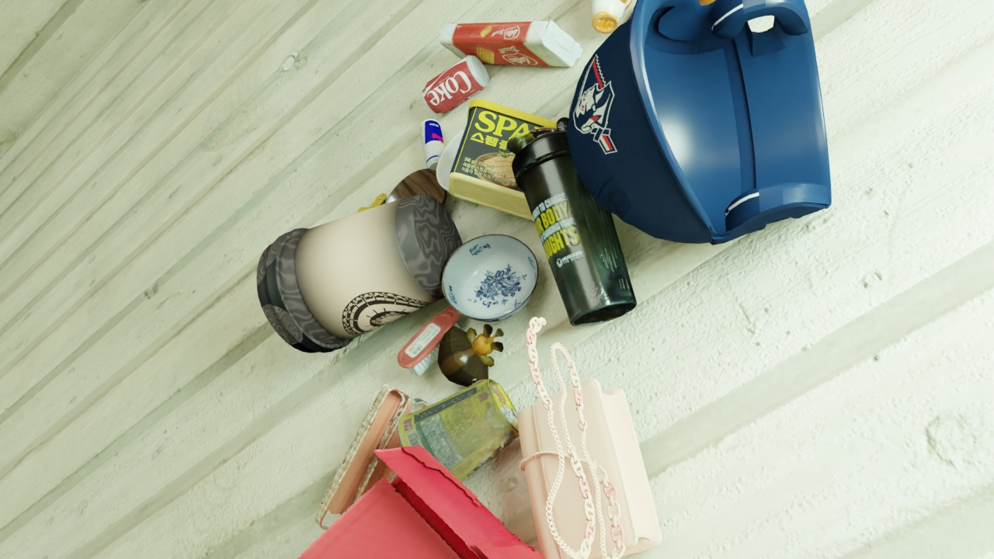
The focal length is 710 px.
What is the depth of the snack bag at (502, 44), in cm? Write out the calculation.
Edges: (440, 40), (581, 45)
True size: about 20.4 cm
Size in the image = sqrt((581 - 440)^2 + (45 - 40)^2) = 141 px
Depth = focal length * true size / size in the image = 710 * 20.4 / 141 = 102.7 cm
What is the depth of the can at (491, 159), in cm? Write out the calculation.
Edges: (436, 173), (526, 200)
True size: about 11.5 cm
Size in the image = sqrt((526 - 436)^2 + (200 - 173)^2) = 94 px
Depth = focal length * true size / size in the image = 710 * 11.5 / 94 = 86.9 cm
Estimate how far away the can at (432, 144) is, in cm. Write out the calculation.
Edges: (432, 119), (434, 169)
True size: about 7.5 cm
Size in the image = sqrt((434 - 432)^2 + (169 - 119)^2) = 50 px
Depth = focal length * true size / size in the image = 710 * 7.5 / 50 = 106.5 cm
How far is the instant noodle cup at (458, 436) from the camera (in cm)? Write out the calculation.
Edges: (402, 445), (508, 397)
True size: about 12.5 cm
Size in the image = sqrt((508 - 402)^2 + (445 - 397)^2) = 116 px
Depth = focal length * true size / size in the image = 710 * 12.5 / 116 = 76.5 cm
